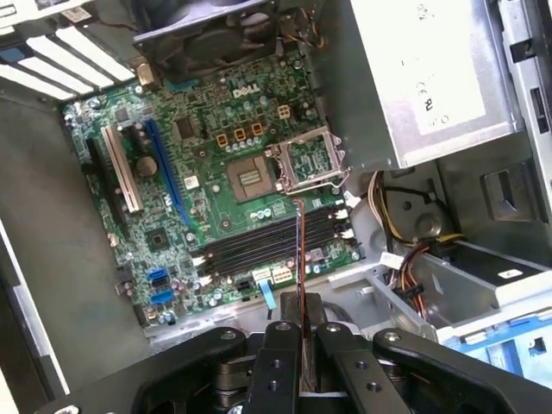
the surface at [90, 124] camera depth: 13 inches
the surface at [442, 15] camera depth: 8 inches
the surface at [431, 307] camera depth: 13 inches
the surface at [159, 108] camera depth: 13 inches
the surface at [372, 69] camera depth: 8 inches
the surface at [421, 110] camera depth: 8 inches
